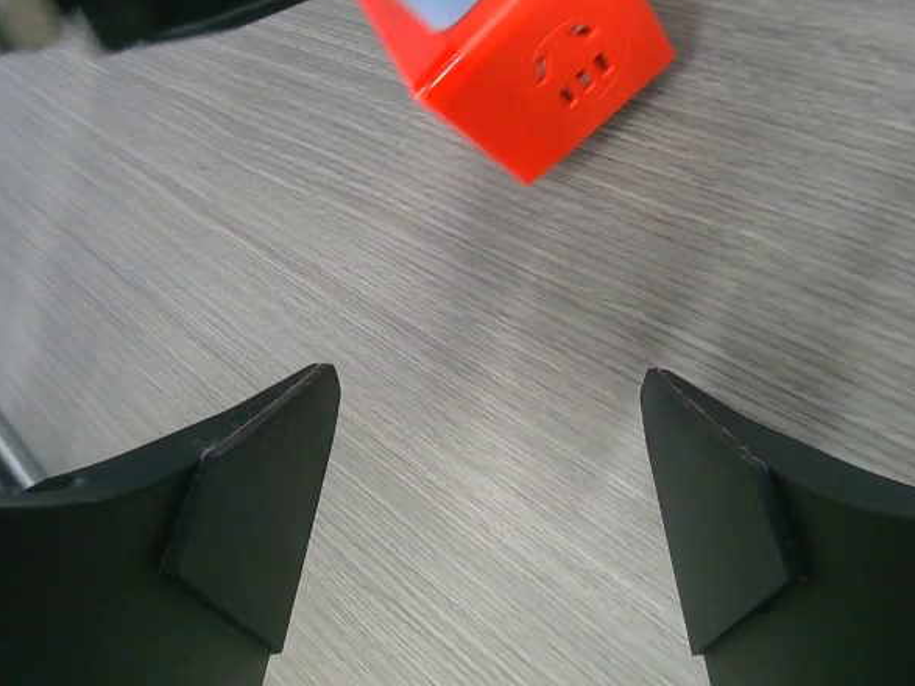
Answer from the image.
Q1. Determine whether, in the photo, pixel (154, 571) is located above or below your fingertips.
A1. below

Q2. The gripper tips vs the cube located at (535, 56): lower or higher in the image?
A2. lower

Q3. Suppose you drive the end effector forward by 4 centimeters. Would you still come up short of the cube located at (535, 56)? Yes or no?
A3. yes

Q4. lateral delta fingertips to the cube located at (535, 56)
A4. 1.2 centimeters right

